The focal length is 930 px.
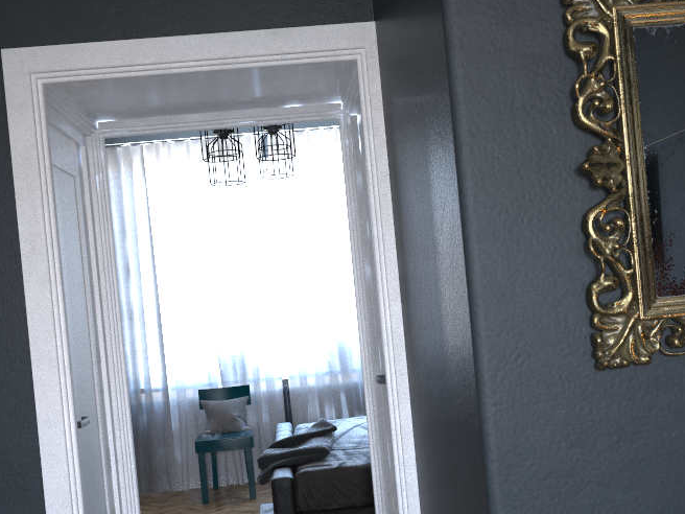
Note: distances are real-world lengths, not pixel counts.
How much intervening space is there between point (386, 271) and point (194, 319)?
469 centimetres

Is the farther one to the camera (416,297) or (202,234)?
(202,234)

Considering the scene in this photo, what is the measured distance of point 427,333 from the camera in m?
2.36

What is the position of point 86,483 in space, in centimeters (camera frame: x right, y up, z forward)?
(-91, -80, 325)

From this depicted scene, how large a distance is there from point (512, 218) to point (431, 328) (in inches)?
22.6

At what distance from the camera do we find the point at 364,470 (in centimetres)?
471

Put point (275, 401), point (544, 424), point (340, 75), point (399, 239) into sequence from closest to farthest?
1. point (544, 424)
2. point (399, 239)
3. point (340, 75)
4. point (275, 401)

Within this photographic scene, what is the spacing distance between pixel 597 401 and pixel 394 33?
3.90 feet

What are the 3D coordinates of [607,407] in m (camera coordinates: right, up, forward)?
(0.51, -0.29, 1.78)

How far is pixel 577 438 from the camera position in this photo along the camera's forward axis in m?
1.77

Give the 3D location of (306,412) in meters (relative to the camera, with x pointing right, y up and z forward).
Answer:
(-0.29, -1.24, 7.35)

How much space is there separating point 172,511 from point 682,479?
5343 millimetres

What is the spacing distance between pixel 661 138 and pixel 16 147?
191 cm

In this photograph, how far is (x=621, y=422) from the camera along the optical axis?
1.78 m

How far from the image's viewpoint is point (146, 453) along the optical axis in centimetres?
734

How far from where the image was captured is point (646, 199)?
5.81 feet

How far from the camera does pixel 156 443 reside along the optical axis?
7.29 meters

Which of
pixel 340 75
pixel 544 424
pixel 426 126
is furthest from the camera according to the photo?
pixel 340 75

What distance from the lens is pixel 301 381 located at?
736 centimetres

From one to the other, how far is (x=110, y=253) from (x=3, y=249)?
0.94m

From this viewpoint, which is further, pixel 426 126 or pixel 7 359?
pixel 7 359

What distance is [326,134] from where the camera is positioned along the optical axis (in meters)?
7.50

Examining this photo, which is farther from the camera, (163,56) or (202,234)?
(202,234)
